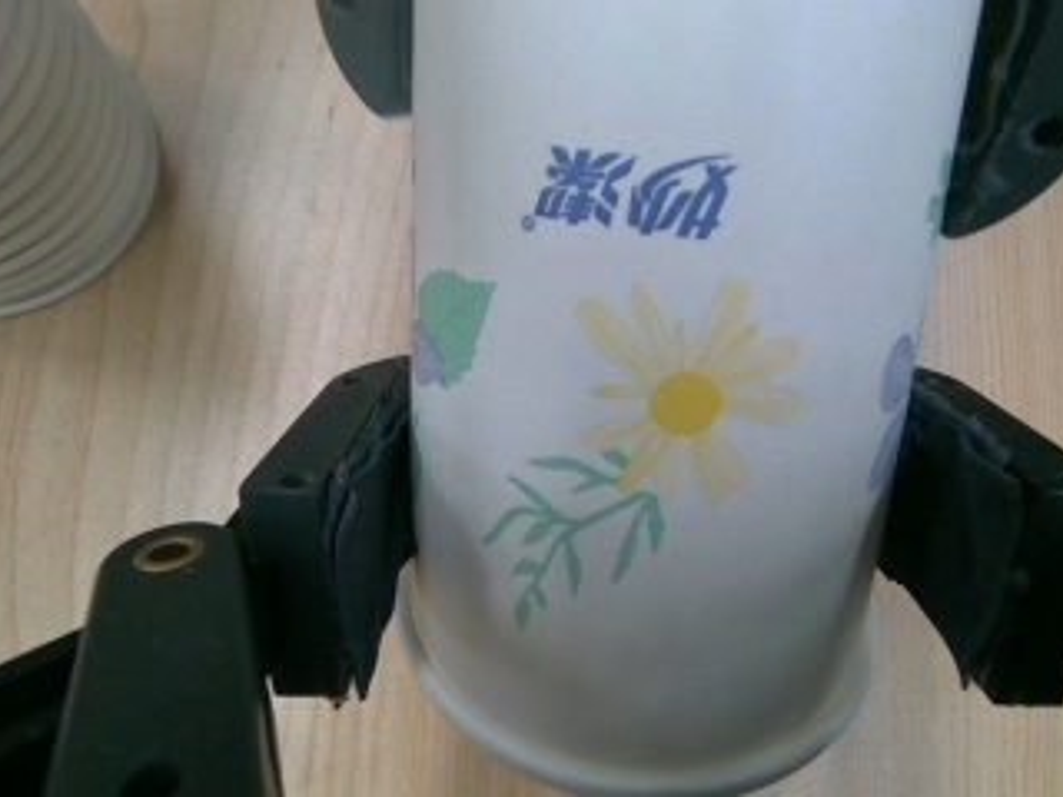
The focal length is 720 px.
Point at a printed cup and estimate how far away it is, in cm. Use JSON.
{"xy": [685, 154], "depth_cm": 5.3}
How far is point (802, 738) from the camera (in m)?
0.077
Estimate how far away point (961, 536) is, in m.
0.076
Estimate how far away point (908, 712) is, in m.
0.161
